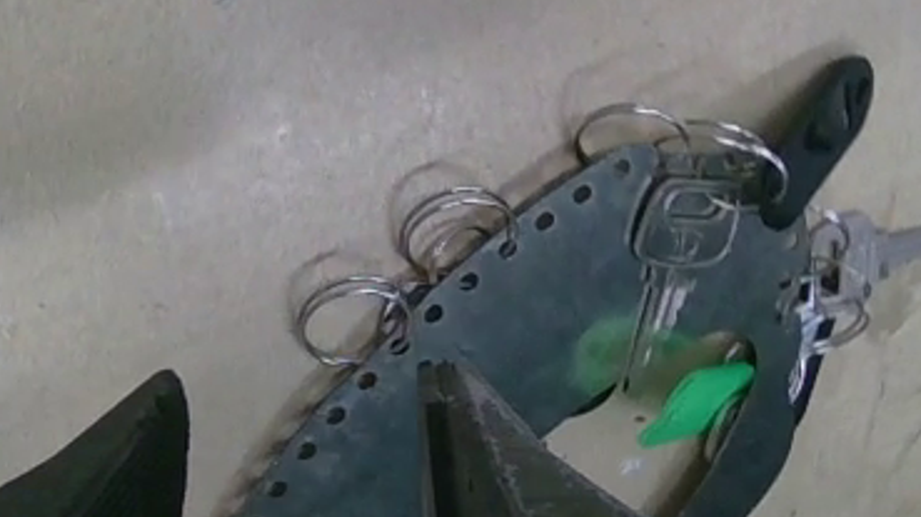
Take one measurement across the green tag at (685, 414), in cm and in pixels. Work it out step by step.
Actual size ≈ 2.8 cm
Edge pixels: (654, 446), (737, 363)
Size in pixels = √((737 - 654)² + (446 - 363)²) = 117 px
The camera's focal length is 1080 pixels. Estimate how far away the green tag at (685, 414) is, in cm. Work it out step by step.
Distance = focal length × actual size / size in pixels = 1080 × 2.8 / 117 = 25.8 cm
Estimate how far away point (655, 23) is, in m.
0.219
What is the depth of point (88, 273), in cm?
19.4
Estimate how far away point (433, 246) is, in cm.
21.8
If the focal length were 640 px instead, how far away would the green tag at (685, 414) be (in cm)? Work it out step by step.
Distance = focal length × actual size / size in pixels = 640 × 2.8 / 117 = 15.3 cm
